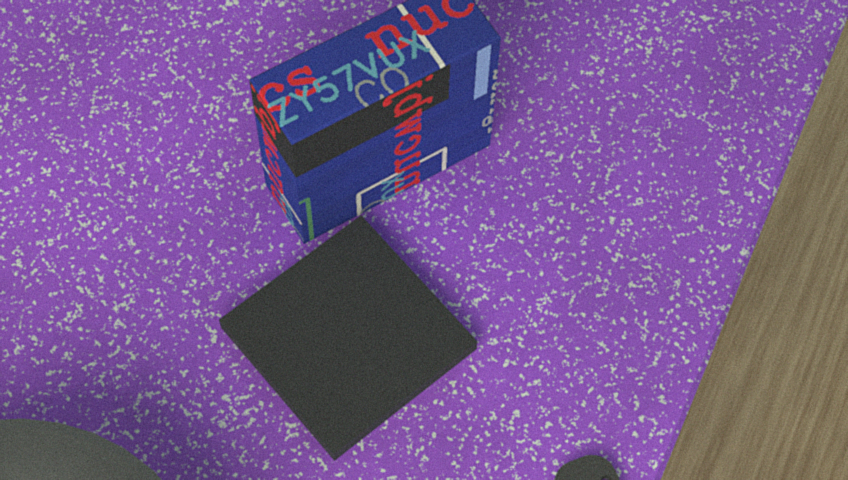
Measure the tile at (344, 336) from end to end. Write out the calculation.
Physical span ≈ 6.6 cm
Edge pixels: (275, 391), (419, 278)
Span in the image = sqrt((419 - 275)^2 + (391 - 278)^2) = 183 px
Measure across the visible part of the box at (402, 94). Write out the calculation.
Physical span ≈ 9.8 cm
Edge pixels: (263, 169), (499, 43)
Span in the image = sqrt((499 - 263)^2 + (169 - 43)^2) = 268 px
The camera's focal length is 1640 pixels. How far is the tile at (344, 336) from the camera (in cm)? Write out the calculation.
Depth = focal length * physical span / span in the image = 1640 * 6.6 / 183 = 59.1 cm
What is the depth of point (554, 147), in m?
0.618
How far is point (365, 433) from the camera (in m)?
0.564
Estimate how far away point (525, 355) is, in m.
0.581
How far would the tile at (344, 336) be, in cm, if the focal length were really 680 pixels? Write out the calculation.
Depth = focal length * physical span / span in the image = 680 * 6.6 / 183 = 24.5 cm
